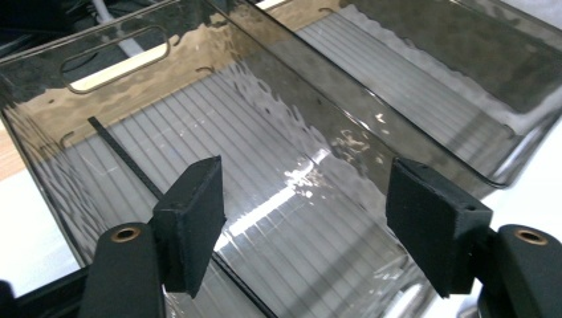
Tell me how far into the scene the black chopstick seen at [122, 154] sits, measured from the camera.
=> Roughly 0.232 m from the viewpoint.
closest to cam between the spot at pixel [223, 259] and the spot at pixel [500, 146]?
=> The spot at pixel [223, 259] sits closer.
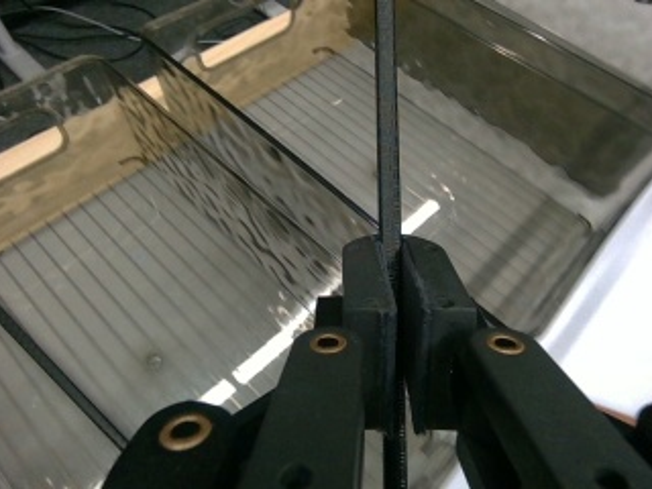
Tell me how far into the scene the spot at pixel [545, 428] sits, measured from the camera.
=> Roughly 0.051 m from the viewpoint.
closest to cam between the spot at pixel [174, 269] and the spot at pixel [610, 51]?
=> The spot at pixel [174, 269] sits closer.
